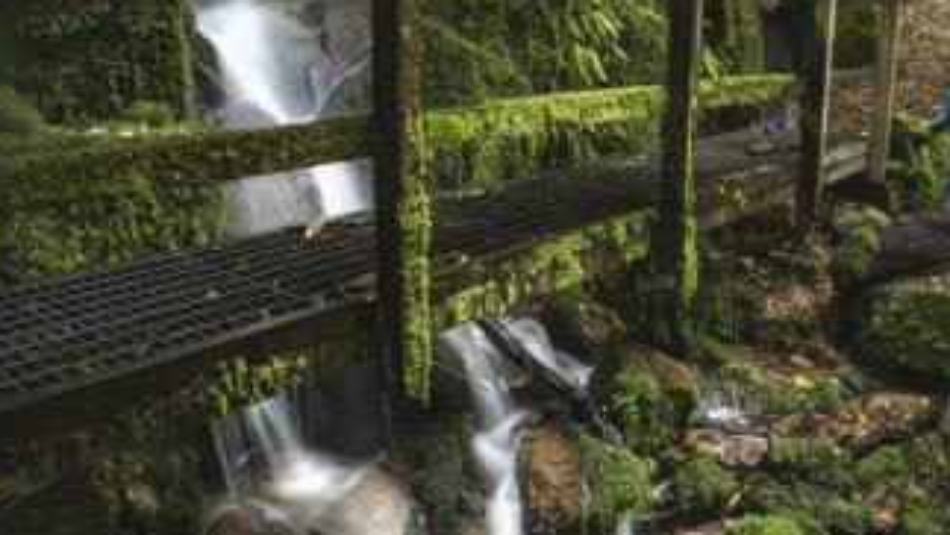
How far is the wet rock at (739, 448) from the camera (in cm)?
607.8
